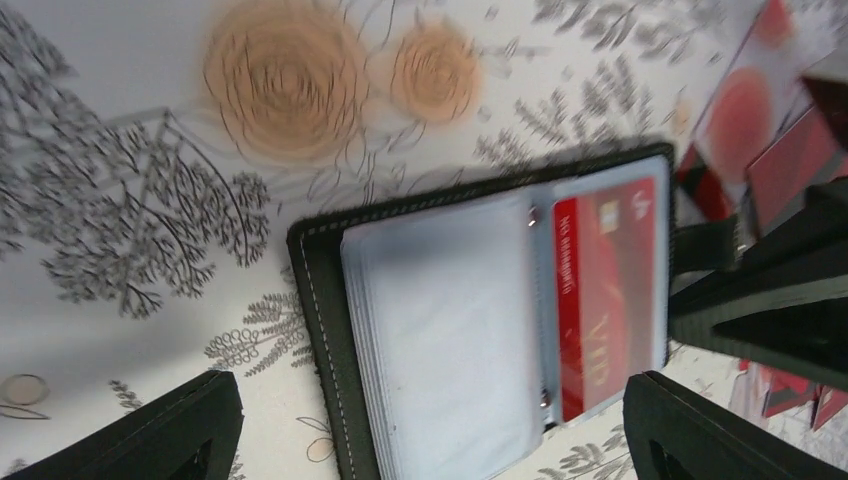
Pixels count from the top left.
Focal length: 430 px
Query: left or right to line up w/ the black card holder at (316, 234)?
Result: left
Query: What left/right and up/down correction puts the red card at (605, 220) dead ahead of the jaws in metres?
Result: 0.061 to the right / 0.012 up
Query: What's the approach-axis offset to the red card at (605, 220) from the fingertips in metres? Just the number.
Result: 0.072
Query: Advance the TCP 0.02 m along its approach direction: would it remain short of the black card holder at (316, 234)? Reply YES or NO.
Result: YES
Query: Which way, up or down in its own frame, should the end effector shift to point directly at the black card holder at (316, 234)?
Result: up
